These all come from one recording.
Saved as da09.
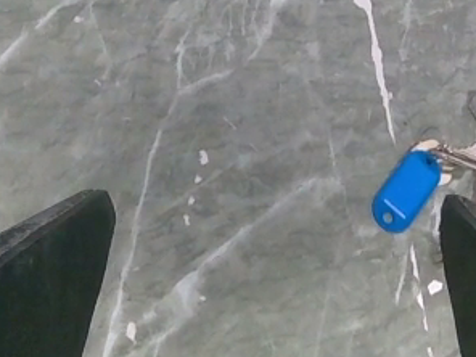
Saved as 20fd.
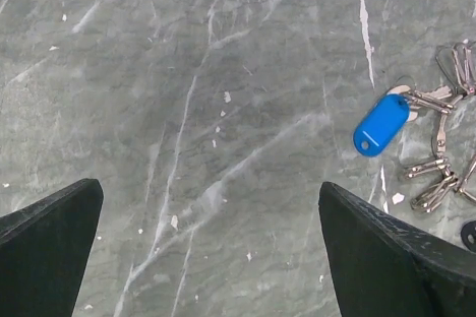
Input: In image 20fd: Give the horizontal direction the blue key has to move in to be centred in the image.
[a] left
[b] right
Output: a
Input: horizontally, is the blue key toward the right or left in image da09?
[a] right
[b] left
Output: a
